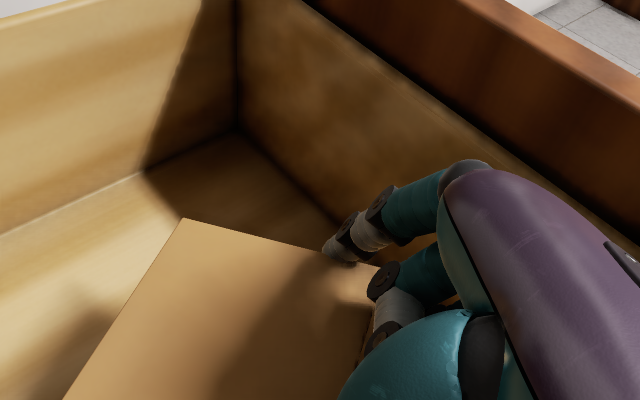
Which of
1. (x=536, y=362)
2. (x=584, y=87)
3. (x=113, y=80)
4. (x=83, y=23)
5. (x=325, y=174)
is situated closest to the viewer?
(x=536, y=362)

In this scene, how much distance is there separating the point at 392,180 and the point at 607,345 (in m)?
0.197

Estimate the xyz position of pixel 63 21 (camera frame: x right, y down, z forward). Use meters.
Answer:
(-0.120, -0.084, 0.250)

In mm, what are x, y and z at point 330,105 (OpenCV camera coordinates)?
(6, -50, 285)

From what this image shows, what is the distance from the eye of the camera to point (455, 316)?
10.0 centimetres

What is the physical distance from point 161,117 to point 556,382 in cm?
29.5

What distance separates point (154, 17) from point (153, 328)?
0.169 metres

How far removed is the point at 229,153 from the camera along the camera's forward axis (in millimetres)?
366

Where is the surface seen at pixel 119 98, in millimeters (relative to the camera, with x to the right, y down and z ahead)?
(-112, -57, 300)

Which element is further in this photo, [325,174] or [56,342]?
[325,174]

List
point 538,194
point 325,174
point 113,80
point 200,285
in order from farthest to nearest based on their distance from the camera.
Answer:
point 325,174 → point 113,80 → point 200,285 → point 538,194

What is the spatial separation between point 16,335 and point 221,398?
0.153 meters

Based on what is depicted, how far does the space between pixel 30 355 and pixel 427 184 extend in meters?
0.222

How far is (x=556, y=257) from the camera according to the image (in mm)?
96

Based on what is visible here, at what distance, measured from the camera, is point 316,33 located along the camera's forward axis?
0.872ft

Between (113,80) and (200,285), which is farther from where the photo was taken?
(113,80)

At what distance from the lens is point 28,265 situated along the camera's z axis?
296 millimetres

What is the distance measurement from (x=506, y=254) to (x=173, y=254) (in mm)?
150

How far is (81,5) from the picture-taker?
0.252m

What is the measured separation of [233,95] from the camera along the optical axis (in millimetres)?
360

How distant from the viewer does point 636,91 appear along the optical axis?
0.580ft

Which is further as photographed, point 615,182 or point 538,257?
point 615,182

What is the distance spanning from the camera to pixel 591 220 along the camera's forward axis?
19.5 centimetres
